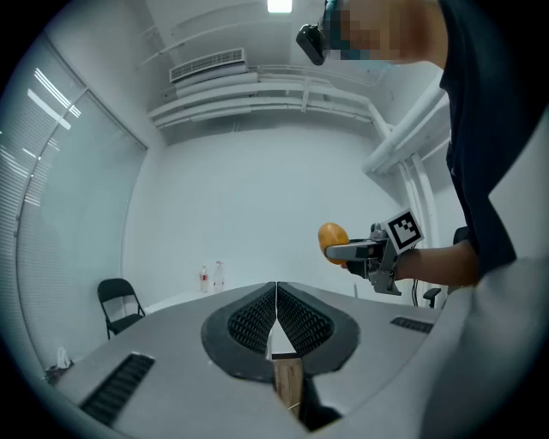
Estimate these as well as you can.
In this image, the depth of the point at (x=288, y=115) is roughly 5.7 feet.
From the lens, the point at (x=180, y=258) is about 3.9 feet away.
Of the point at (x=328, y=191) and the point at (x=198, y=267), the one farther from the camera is the point at (x=328, y=191).
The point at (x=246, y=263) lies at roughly 3.9 feet from the camera.
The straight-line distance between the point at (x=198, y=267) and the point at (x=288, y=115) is 8.0 feet.
